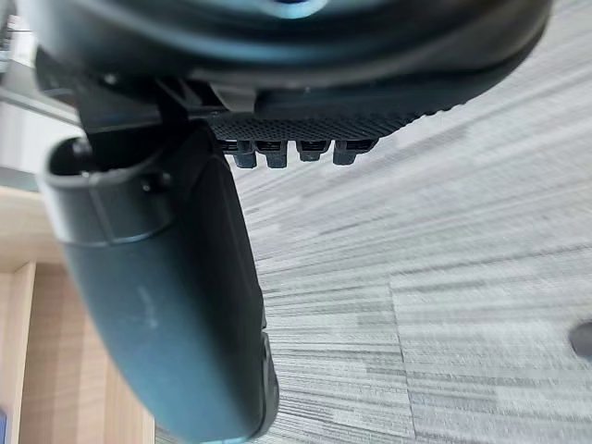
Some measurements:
depth of the spot at pixel (475, 176)
Tell me briefly. Roughly 22.3 in from the viewpoint.
depth of the spot at pixel (490, 265)
Tell me briefly. Roughly 20.7 in from the viewpoint.
depth of the spot at pixel (561, 293)
Tell me briefly. Roughly 18.0 in from the viewpoint.
depth of the spot at pixel (311, 246)
Tell me briefly. Roughly 31.3 in from the viewpoint.
depth of the spot at pixel (384, 114)
Tell me briefly. Roughly 2.5 in from the viewpoint.
